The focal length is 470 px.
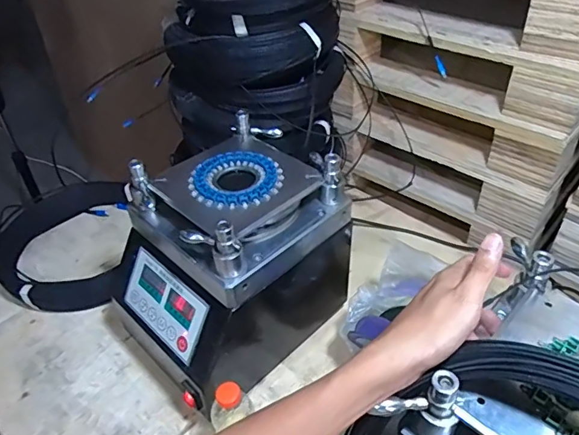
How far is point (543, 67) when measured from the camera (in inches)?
29.19

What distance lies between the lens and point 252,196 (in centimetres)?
57.0

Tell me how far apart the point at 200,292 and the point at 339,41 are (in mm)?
644

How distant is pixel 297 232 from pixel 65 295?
1.514 feet

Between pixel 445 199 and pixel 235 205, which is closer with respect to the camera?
pixel 235 205

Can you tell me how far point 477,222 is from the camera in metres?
0.998

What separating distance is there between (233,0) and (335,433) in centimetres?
66.7

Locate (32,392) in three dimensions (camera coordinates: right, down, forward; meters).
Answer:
(-0.373, 0.254, 0.695)

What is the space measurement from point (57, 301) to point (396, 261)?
1.859ft

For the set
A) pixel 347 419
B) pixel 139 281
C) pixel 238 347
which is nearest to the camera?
pixel 347 419

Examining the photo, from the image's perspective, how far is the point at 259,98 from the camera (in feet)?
2.737

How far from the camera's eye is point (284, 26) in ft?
2.644

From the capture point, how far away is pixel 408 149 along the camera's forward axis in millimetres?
965

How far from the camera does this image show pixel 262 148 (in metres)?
0.703

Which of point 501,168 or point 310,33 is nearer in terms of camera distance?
point 310,33

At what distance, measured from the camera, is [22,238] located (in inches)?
36.43

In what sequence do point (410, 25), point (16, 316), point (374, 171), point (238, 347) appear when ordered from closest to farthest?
point (238, 347) → point (16, 316) → point (410, 25) → point (374, 171)

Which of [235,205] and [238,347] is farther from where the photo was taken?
[238,347]

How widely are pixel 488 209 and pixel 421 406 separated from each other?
2.297ft

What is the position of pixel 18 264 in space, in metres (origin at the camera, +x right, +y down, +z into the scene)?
(-0.502, 0.087, 0.883)

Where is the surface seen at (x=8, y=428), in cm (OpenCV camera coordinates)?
(-39.0, 29.2, 66.5)

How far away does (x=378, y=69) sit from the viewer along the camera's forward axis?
1.026 meters

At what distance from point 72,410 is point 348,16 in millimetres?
859
